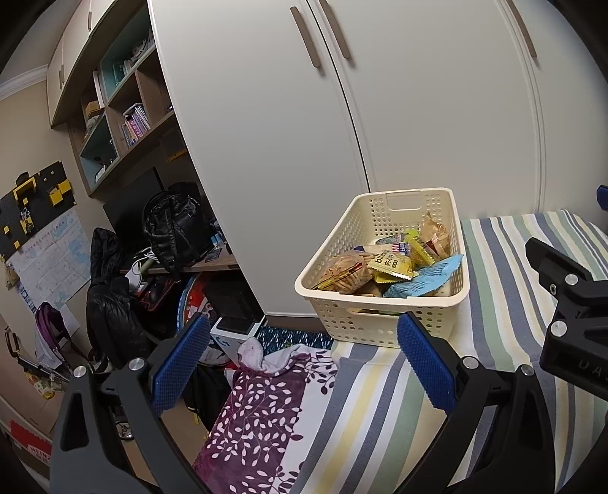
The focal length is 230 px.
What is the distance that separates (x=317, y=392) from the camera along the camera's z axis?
59.1 centimetres

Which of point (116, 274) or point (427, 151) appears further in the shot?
point (116, 274)

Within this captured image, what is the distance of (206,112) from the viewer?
1.568 ft

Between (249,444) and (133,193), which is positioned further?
(133,193)

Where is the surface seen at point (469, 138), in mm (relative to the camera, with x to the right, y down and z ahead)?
(333, -218, 336)

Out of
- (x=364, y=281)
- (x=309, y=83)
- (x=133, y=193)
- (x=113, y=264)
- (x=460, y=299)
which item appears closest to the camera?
(x=460, y=299)

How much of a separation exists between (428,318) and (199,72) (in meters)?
0.67

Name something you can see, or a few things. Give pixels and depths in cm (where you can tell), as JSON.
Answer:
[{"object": "cream basket", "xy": [380, 327], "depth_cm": 23.9}, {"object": "light blue packet", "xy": [422, 283], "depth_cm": 21.1}, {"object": "yellow packet", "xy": [391, 268], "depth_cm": 25.0}, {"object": "striped bed cover", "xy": [502, 342]}]

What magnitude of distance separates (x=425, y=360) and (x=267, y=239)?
0.59 m

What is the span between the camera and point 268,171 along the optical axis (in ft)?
1.73

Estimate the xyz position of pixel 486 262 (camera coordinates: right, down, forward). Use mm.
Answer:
(318, 22, 310)

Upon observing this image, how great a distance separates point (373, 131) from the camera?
1.327 ft

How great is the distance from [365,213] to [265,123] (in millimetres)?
292

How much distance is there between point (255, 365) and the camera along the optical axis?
70.4cm

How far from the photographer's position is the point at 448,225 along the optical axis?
36.8 cm

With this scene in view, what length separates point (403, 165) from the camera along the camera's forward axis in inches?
16.57

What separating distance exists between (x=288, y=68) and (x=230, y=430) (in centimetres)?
94.3

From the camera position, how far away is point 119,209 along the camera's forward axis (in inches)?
43.84
